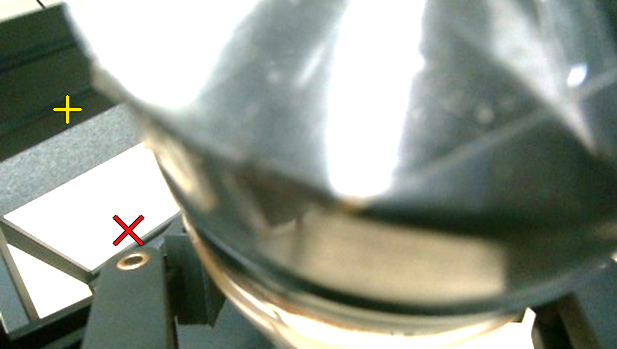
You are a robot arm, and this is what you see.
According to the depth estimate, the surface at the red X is 33.7 cm from the camera.
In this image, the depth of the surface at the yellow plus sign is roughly 17.2 cm.
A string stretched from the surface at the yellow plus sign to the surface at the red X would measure 20.0 cm.
